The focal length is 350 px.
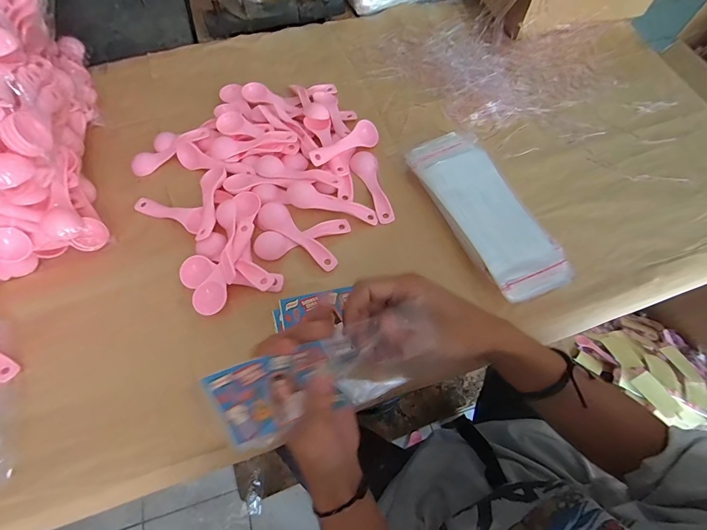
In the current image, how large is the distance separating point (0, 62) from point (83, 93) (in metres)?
0.15

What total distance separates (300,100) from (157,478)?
0.48m

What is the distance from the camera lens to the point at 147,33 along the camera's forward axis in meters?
0.61

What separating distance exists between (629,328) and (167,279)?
1.23 metres

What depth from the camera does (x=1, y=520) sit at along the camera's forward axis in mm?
293

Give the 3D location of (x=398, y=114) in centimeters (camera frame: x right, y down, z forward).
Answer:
(6.5, -21.6, 50.1)

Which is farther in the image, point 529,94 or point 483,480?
point 529,94

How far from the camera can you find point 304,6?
60.8 centimetres

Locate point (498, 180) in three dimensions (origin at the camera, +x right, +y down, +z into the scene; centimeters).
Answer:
(17.2, -10.1, 41.6)

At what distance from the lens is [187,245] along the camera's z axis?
41.1 cm

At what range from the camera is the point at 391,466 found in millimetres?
578

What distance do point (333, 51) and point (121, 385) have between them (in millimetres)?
555

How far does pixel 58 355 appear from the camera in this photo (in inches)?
14.15

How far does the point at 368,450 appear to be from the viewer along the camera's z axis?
58.9 cm

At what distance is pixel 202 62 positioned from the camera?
0.57 metres

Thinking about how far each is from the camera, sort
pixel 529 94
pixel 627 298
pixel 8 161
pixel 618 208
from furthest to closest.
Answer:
pixel 529 94, pixel 618 208, pixel 627 298, pixel 8 161

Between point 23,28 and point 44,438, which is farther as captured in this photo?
point 23,28

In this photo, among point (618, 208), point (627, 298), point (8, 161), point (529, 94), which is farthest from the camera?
point (529, 94)

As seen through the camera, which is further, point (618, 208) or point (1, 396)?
point (618, 208)

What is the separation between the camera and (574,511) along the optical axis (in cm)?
31.0

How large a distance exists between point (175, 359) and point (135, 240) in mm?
160

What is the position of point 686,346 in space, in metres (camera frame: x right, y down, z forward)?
(1.016, 0.250, 1.067)

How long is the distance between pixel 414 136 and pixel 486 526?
1.555 feet
